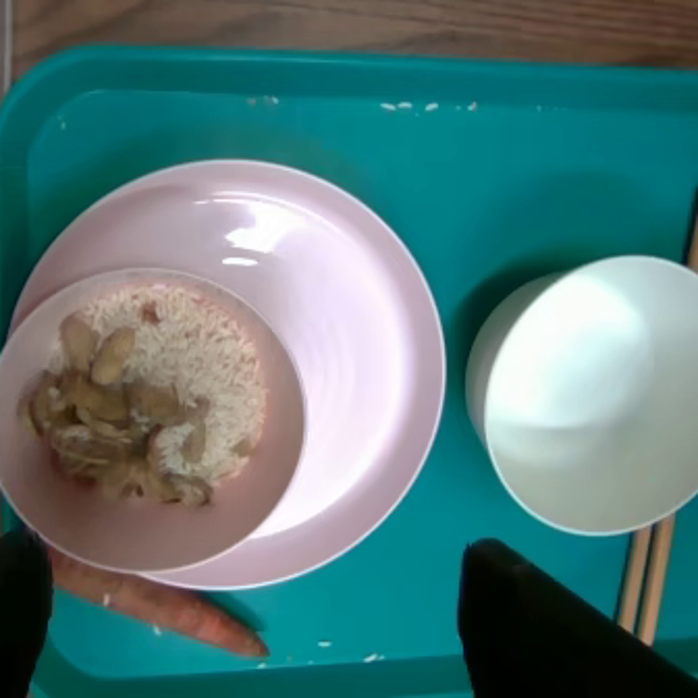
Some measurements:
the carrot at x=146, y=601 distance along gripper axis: 0.139 m
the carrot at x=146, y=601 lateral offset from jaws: 0.049 m left
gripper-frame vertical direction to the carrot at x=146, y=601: down
